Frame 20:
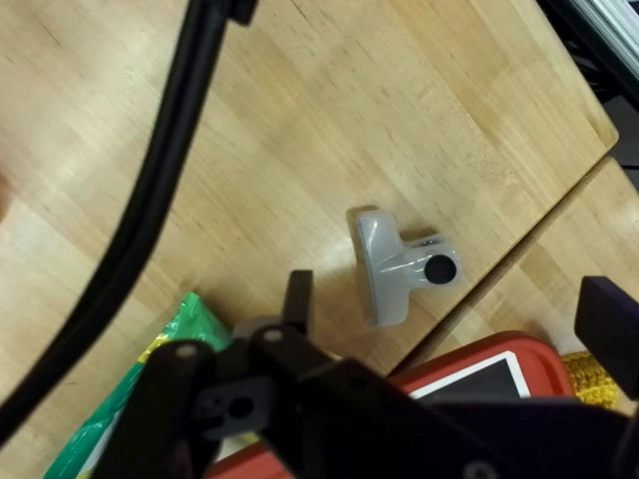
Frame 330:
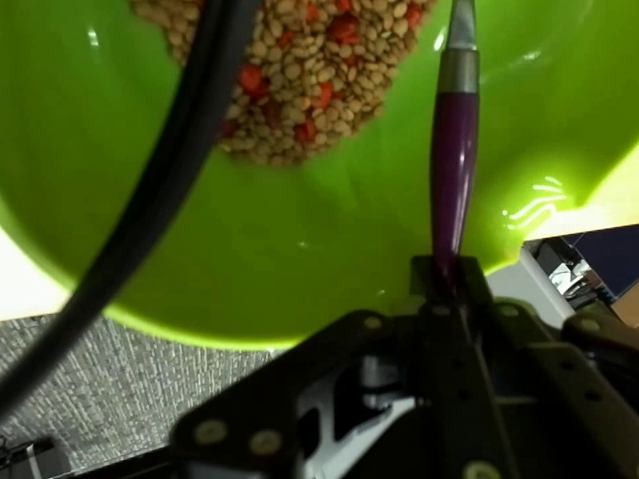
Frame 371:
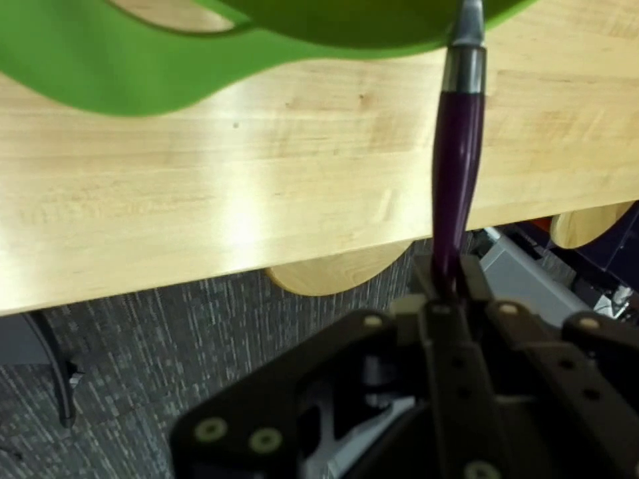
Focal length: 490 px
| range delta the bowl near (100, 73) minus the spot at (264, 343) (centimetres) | -178.2 |
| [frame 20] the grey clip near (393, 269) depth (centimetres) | 34.0 |
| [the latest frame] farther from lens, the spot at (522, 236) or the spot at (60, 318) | spot at (522, 236) |
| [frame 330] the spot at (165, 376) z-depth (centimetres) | 261.5 |
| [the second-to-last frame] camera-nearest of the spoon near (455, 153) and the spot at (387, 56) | spoon near (455, 153) |
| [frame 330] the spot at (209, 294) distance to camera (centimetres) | 16.2 |
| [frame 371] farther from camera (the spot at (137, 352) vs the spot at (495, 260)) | spot at (495, 260) |
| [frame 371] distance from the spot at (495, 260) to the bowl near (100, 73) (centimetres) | 192.2 |
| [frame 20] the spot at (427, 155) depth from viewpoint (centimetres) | 35.9 |
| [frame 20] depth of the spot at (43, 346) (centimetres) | 33.0 |
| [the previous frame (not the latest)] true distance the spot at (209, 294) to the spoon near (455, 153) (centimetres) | 9.1 |
